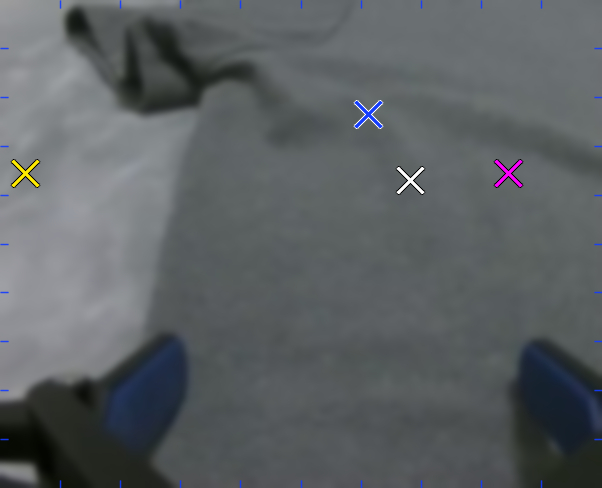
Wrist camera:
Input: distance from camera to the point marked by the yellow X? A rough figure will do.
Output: 9in.
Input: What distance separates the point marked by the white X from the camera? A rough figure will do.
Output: 8in.
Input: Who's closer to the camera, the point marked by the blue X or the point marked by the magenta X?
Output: The point marked by the magenta X.
